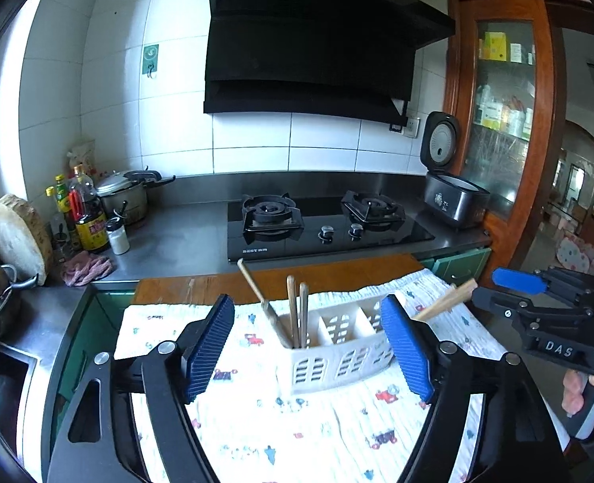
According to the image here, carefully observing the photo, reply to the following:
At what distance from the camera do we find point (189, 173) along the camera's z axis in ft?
3.166

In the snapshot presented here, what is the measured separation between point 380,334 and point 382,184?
3.442ft

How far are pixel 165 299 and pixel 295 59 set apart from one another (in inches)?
35.48

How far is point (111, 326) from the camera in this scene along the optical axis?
60.3cm

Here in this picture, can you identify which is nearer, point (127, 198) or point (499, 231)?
point (127, 198)

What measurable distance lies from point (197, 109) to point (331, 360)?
0.987 meters

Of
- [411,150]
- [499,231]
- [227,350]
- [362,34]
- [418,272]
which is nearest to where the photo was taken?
[227,350]

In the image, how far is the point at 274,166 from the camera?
3.433 feet

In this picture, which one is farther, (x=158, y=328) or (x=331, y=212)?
(x=331, y=212)

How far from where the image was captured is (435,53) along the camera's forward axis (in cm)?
87.2

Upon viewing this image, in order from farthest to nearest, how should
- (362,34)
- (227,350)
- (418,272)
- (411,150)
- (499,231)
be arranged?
(411,150)
(499,231)
(362,34)
(418,272)
(227,350)

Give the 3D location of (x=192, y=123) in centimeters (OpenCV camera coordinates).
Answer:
(-43.4, -47.8, 86.0)

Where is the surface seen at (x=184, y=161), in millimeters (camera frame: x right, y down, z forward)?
(-485, -336, 930)

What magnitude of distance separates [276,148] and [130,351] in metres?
0.924

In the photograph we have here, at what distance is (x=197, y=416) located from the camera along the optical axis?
28.3 centimetres

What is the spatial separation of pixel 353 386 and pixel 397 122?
109.8 cm

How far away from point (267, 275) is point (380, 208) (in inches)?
22.14

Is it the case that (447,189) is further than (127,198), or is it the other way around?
(447,189)

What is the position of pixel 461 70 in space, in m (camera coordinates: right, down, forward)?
(0.880, -0.918, 0.850)

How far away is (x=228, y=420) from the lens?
0.287m

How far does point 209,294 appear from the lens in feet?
1.745

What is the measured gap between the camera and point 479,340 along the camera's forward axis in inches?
15.91

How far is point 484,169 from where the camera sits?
0.961 m
